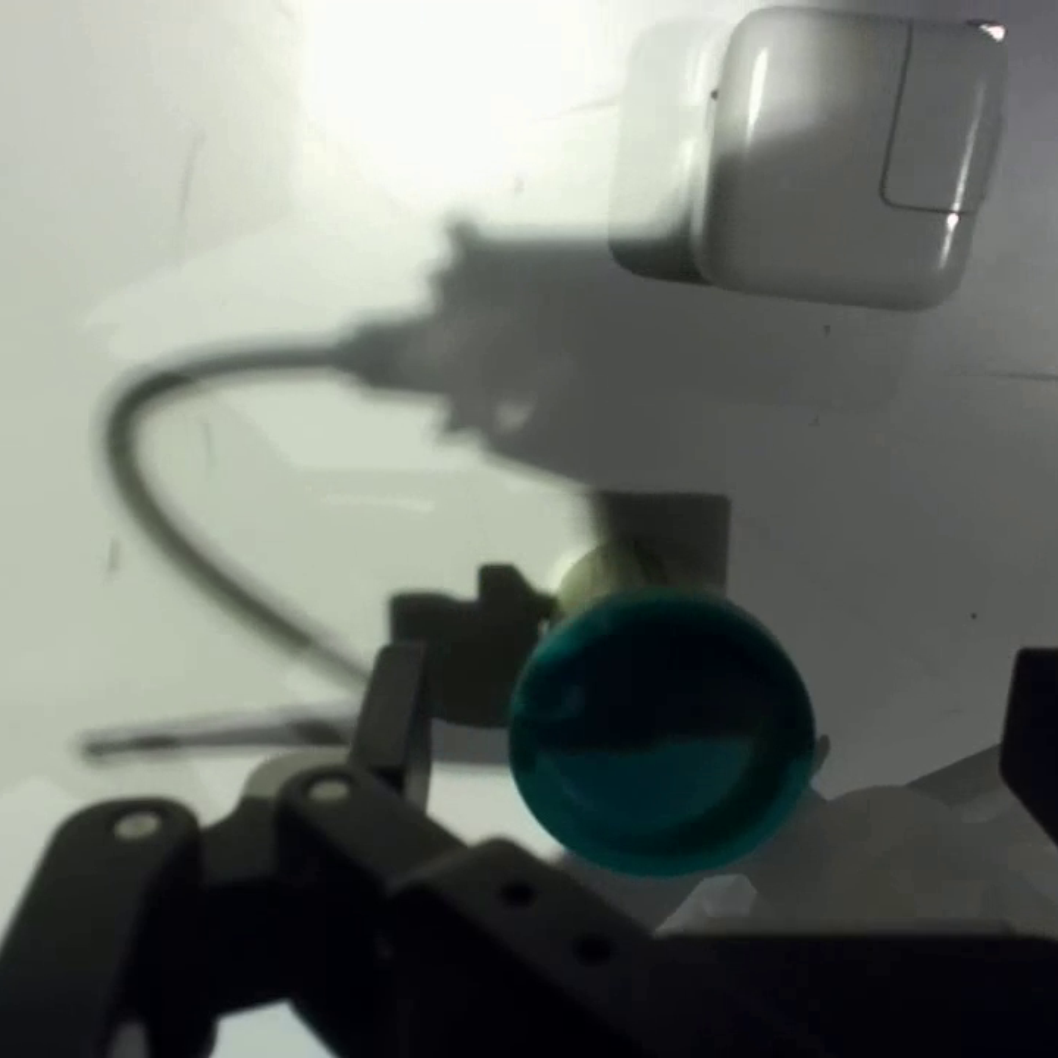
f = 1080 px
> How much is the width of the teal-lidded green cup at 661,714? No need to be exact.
50 mm.
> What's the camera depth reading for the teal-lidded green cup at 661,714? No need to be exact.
178 mm.
